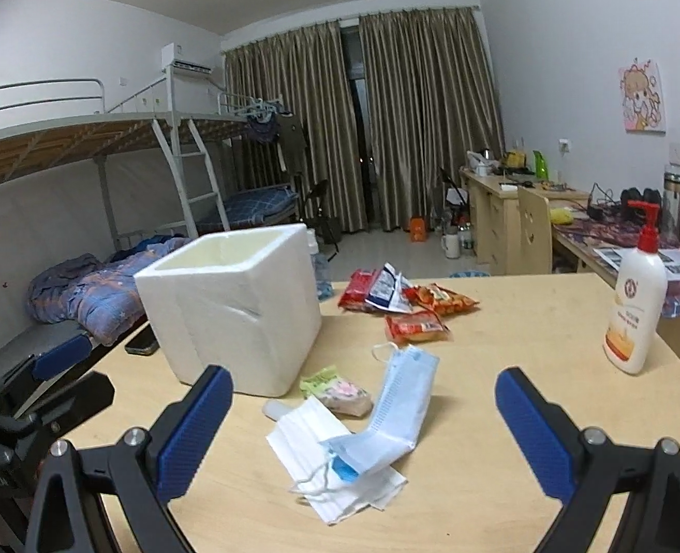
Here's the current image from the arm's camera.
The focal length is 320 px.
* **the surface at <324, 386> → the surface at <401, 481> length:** 12.7 centimeters
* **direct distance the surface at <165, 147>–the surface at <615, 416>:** 211.0 centimeters
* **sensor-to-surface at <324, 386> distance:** 31.1 centimeters
